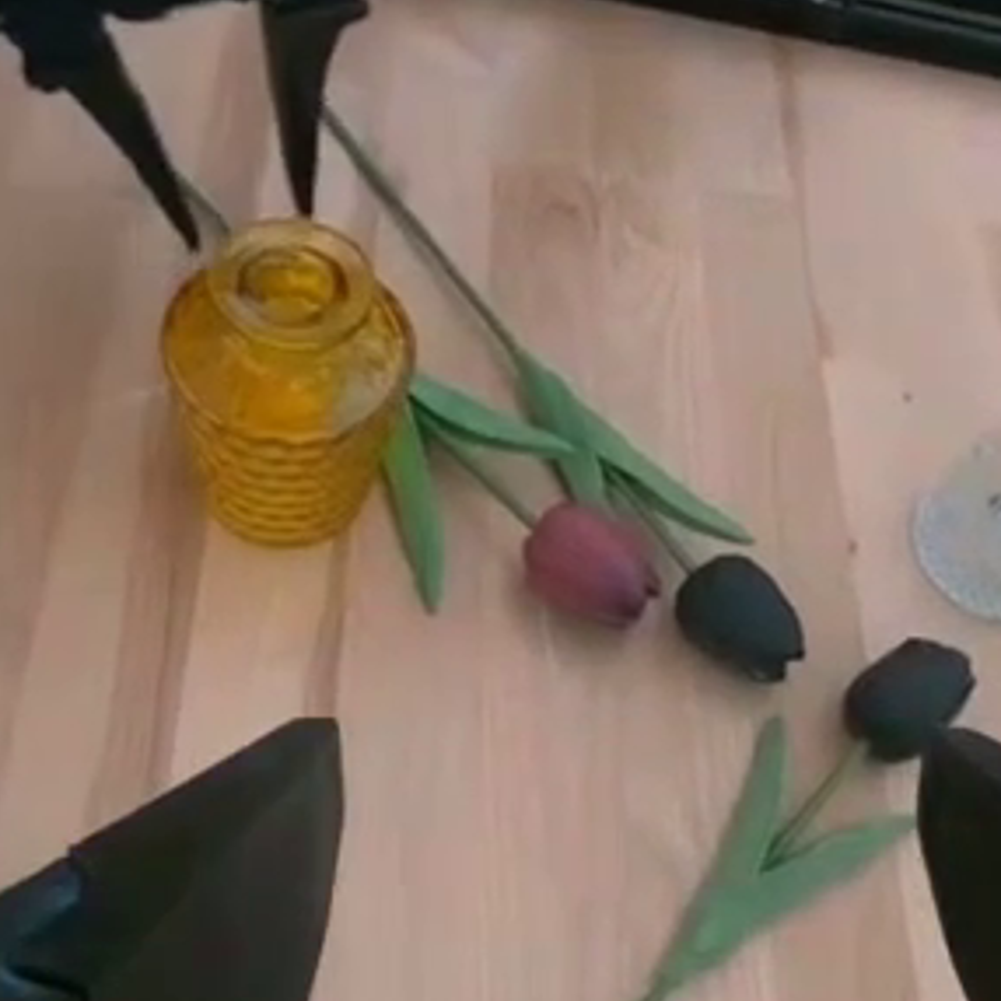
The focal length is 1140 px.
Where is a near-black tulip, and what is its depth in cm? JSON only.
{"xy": [733, 610], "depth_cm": 36.7}
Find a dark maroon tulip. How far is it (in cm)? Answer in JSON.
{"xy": [586, 551], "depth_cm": 36.7}
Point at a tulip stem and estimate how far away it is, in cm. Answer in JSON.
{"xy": [463, 456], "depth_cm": 40.2}
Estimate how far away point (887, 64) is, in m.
0.576
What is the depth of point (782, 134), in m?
0.532
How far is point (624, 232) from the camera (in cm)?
47.9
